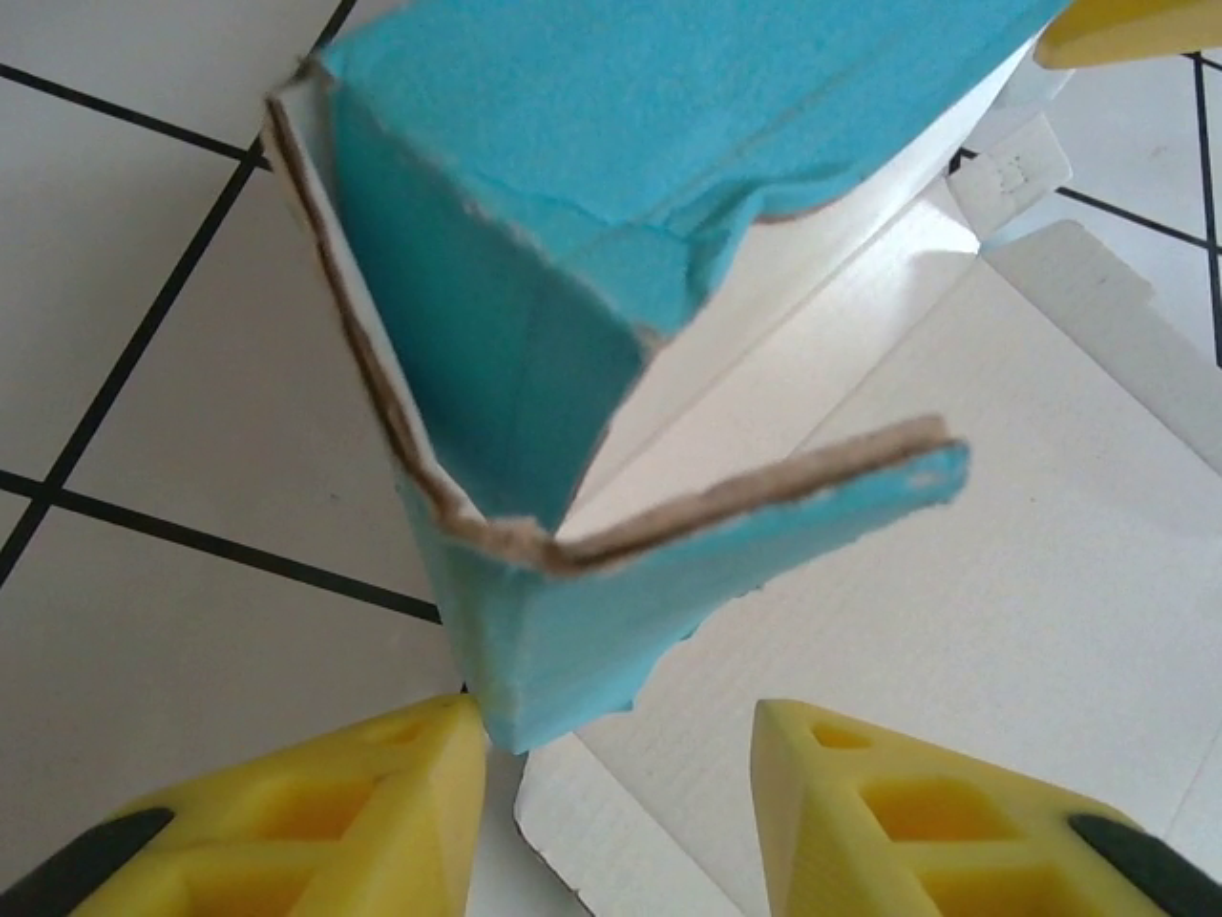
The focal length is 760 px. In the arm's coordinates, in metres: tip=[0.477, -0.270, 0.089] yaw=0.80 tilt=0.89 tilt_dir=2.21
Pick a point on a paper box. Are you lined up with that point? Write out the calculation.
Paper box: at (1028, 629)
Where the gripper would land if lowered straight down: (551, 760)
Offset right in the picture ≈ 0.125 m
Offset up in the picture ≈ 0.032 m
Picture right, in the arm's axes = (cos(yaw), sin(yaw)) = (cos(0.80), sin(0.80)) = (0.697, 0.717)
Picture up, in the arm's axes = (-sin(yaw), cos(yaw)) = (-0.717, 0.697)
Move = offset right × picture right + offset up × picture up = 0.125 × (0.697, 0.717) + 0.032 × (-0.717, 0.697) = (0.064, 0.112) m
Goal = tip + move = (0.477, -0.270) + (0.064, 0.112) = (0.541, -0.158) m
Distance to move = √(0.064² + 0.112²) = 0.129 m
Lined up (within 0.02 m)? 0.129 ≥ 0.02, so no
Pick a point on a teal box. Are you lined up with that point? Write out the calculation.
Teal box: at (531, 180)
Where the gripper would land if lowered straight down: (551, 760)
Offset right in the picture ≈ -0.018 m
Offset up in the picture ≈ 0.026 m
Picture right, in the arm's axes = (cos(yaw), sin(yaw)) = (cos(0.80), sin(0.80)) = (0.697, 0.717)
Picture up, in the arm's axes = (-sin(yaw), cos(yaw)) = (-0.717, 0.697)
Move = offset right × picture right + offset up × picture up = -0.018 × (0.697, 0.717) + 0.026 × (-0.717, 0.697) = (-0.031, 0.005) m
Goal = tip + move = (0.477, -0.270) + (-0.031, 0.005) = (0.446, -0.265) m
Distance to move = √((-0.031)² + 0.005²) = 0.031 m
Lined up (within 0.02 m)? 0.031 ≥ 0.02, so no
